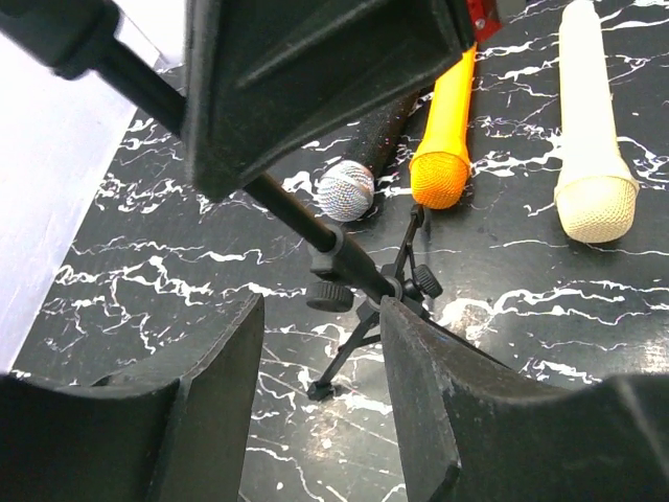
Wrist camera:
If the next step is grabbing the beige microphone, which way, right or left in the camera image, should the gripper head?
right
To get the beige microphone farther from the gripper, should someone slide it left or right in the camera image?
right
